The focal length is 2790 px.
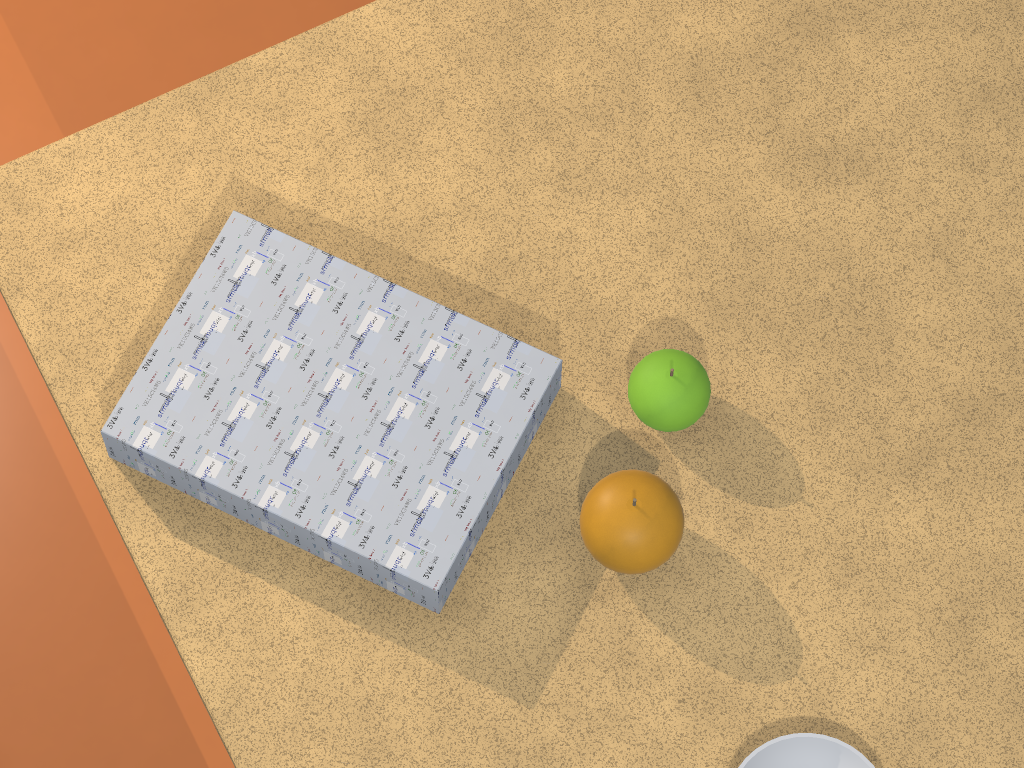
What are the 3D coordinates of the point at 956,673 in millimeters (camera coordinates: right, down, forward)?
(336, 219, 2111)

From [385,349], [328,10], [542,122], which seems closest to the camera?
[385,349]

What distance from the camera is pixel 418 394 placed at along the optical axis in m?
2.141

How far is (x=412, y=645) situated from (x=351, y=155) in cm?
42.4

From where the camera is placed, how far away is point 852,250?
2.253m

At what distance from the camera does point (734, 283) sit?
2.240 m

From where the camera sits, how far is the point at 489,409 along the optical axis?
213.7cm

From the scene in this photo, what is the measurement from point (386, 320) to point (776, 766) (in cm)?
45.4

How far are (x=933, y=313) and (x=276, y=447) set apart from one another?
53.8cm

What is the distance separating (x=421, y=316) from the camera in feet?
7.111

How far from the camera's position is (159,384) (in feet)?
7.032

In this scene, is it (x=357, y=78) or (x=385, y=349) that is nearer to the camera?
(x=385, y=349)

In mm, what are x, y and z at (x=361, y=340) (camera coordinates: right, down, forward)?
(-116, -34, 2159)

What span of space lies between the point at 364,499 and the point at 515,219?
0.293 m

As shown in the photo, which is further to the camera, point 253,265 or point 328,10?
point 328,10

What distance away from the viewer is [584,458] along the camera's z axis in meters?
2.179

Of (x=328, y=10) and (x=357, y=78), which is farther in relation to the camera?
(x=328, y=10)

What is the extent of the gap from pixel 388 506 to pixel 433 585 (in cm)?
7.2

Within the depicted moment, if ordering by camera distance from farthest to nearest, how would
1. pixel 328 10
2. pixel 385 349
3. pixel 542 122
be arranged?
1. pixel 328 10
2. pixel 542 122
3. pixel 385 349

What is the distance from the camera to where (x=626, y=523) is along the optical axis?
6.830 ft

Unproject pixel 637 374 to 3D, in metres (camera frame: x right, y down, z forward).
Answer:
(0.097, -0.007, 2.155)

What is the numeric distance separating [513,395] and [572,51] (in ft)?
1.125

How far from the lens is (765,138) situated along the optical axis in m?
2.293
